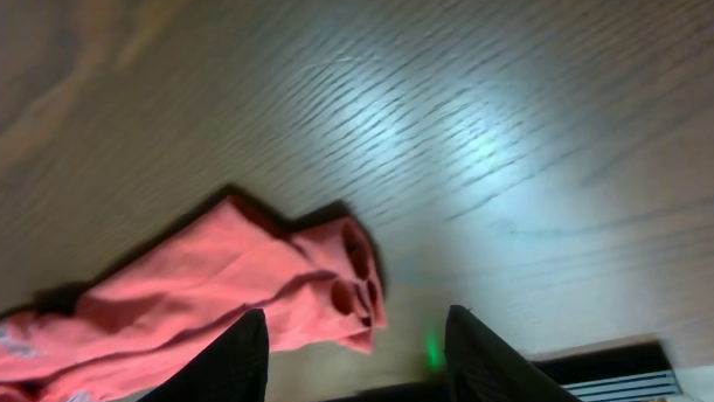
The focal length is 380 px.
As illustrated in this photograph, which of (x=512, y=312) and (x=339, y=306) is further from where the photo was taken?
(x=512, y=312)

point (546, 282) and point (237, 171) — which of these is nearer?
point (237, 171)

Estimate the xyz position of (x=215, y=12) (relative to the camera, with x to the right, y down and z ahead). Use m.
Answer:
(-0.055, -0.074, 0.146)

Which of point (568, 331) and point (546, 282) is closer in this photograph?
point (546, 282)

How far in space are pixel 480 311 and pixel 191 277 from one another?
209mm

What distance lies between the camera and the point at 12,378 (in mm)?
440

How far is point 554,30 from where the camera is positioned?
0.142 meters

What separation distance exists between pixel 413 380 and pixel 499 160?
0.291m

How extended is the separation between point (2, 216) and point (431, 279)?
29.0 cm

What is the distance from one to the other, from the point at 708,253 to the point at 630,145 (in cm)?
10.9

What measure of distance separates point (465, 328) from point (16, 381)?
60.8cm

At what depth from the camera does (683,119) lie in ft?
0.538

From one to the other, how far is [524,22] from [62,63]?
195 mm

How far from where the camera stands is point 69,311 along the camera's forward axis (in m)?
0.339

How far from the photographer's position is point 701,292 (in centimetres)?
25.2

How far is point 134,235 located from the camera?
0.251m

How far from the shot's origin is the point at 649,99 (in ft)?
0.520

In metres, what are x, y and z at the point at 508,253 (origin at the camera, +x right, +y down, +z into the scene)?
(0.095, 0.032, 0.236)

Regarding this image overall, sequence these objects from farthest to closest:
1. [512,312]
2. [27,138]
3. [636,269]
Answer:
[512,312], [636,269], [27,138]

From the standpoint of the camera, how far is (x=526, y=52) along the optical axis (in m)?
0.148

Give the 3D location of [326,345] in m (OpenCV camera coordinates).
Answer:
(-0.028, 0.132, 0.348)

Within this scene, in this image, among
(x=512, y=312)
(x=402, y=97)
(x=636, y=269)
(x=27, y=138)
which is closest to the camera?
(x=402, y=97)

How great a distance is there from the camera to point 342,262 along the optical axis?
0.222 m
